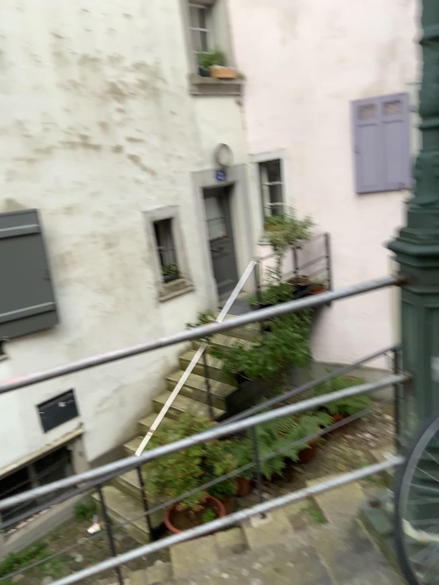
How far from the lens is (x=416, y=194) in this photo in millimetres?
1335

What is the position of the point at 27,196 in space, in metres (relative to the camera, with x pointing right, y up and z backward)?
(-1.94, 0.95, -4.88)

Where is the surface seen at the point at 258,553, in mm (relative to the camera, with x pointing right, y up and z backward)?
(136, -938, -1734)

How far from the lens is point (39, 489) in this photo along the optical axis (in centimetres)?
131

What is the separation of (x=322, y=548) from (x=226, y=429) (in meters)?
0.56

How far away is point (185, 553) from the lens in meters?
3.35

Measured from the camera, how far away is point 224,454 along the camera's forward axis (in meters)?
4.50

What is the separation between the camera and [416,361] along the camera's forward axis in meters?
1.45

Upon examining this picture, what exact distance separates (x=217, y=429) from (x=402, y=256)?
0.81 m

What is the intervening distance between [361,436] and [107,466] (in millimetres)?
3108

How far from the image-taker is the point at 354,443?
12.9 feet

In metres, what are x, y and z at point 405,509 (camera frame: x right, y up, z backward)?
(0.63, -0.74, -1.65)

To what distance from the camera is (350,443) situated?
3.96 metres

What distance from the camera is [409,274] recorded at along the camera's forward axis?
4.47 feet

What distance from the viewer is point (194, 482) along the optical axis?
4199 millimetres
